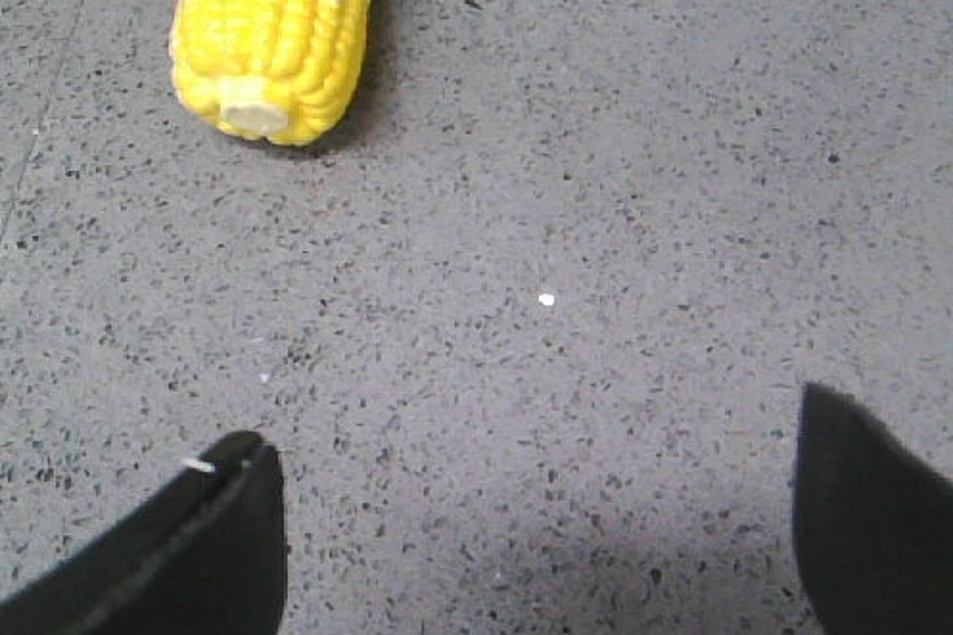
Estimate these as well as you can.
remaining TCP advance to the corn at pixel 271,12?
15.4 cm or so.

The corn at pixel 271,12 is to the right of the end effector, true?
No.

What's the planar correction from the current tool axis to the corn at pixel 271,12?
Move the gripper 7.1 cm left and 3.8 cm up.

